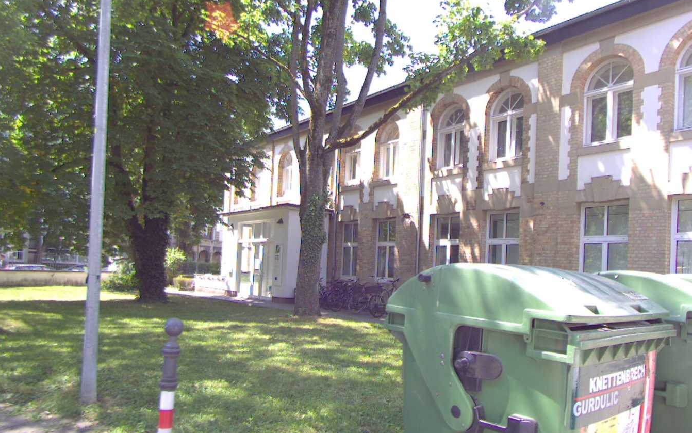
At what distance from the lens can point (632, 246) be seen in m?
11.8

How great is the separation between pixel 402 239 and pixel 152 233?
830 centimetres

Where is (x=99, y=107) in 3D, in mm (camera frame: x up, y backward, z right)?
(931, -4636, -2206)

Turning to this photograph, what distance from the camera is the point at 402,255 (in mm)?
17436

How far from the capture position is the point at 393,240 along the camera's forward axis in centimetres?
1800

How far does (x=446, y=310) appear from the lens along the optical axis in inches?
92.5

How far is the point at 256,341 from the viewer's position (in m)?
7.89

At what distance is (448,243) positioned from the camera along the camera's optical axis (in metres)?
16.5

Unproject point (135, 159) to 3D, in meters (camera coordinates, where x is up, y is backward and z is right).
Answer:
(2.15, -20.32, -8.28)

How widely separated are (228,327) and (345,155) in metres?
12.8

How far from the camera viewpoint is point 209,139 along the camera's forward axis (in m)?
14.3

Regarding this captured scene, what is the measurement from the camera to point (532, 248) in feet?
44.8

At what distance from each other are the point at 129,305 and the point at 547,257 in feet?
35.6

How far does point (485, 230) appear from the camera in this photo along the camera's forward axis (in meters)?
15.3

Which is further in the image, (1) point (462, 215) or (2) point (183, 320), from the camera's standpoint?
(1) point (462, 215)

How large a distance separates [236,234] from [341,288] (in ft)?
25.3

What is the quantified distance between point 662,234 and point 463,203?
18.6ft

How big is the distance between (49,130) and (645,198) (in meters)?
15.8

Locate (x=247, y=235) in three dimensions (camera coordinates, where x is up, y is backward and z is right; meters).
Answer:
(-0.84, -22.61, -4.39)

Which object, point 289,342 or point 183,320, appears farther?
point 183,320

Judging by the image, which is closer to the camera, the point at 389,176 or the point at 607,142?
the point at 607,142

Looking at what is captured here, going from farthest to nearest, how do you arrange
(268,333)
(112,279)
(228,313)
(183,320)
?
(112,279)
(228,313)
(183,320)
(268,333)

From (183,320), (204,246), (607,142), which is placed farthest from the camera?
(204,246)
